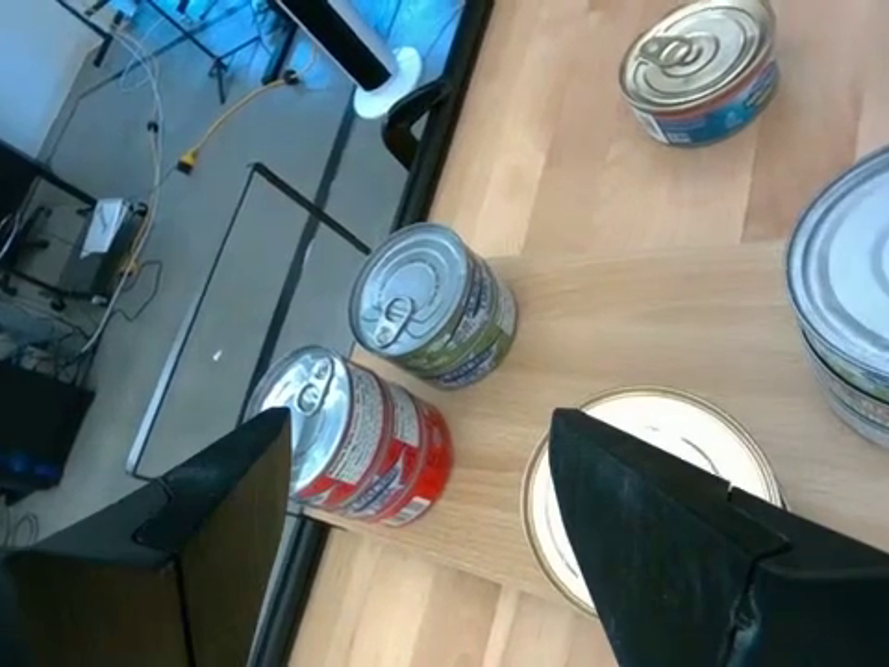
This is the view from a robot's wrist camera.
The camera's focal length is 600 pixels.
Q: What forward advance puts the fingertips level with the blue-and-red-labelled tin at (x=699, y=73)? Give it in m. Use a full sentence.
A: For the fingertips to be even with the blue-and-red-labelled tin at (x=699, y=73), the arm must advance 0.292 m.
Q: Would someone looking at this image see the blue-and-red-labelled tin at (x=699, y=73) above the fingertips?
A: Yes.
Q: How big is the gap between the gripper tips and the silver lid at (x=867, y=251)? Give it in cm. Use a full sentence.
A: The distance separating the silver lid at (x=867, y=251) from the fingertips is 17.6 cm.
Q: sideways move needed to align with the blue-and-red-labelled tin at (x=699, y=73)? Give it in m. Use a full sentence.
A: Seen from the wrist camera, the blue-and-red-labelled tin at (x=699, y=73) is offset from the fingertips by 0.190 m right.
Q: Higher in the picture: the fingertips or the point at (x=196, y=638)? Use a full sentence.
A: The fingertips are higher in the picture.
